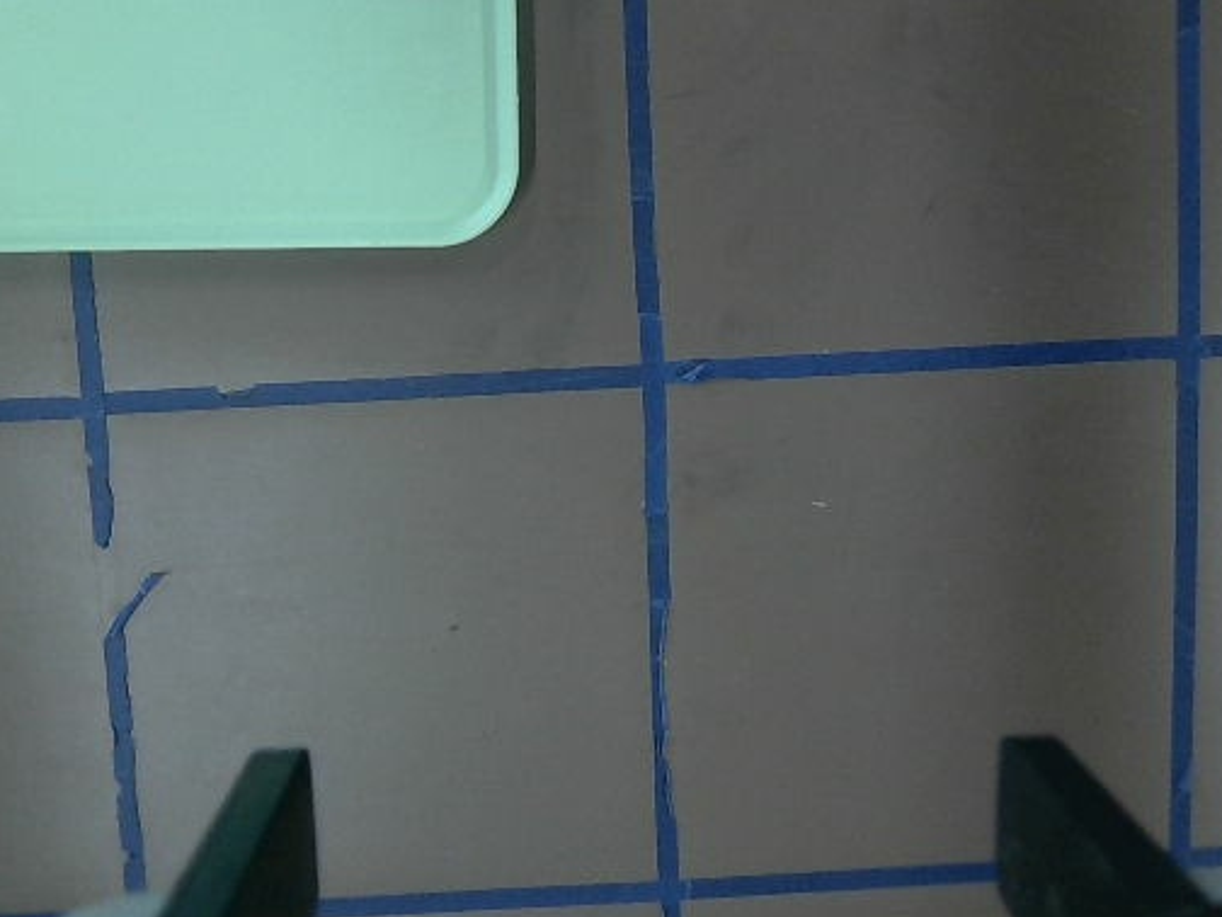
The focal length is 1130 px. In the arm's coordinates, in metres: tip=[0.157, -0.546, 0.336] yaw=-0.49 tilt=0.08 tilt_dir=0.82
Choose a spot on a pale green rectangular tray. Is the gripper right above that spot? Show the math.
Pale green rectangular tray: pixel (100, 10)
Where the gripper would land: (584, 475)
Error right in the picture ≈ -0.198 m
Error up in the picture ≈ 0.203 m
Picture right, in the arm's axes = (cos(yaw), sin(yaw)) = (cos(-0.49), sin(-0.49)) = (0.882, -0.471)
Picture up, in the arm's axes = (-sin(yaw), cos(yaw)) = (0.471, 0.882)
Move = error right * picture right + error up * picture up = -0.198 * (0.882, -0.471) + 0.203 * (0.471, 0.882) = (-0.079, 0.272) m
Target = tip + move = (0.157, -0.546) + (-0.079, 0.272) = (0.078, -0.274) m
Length of the move = sqrt((-0.079)^2 + 0.272^2) = 0.283 m
Lined up (within 0.02 m)? 0.283 >= 0.02, so no
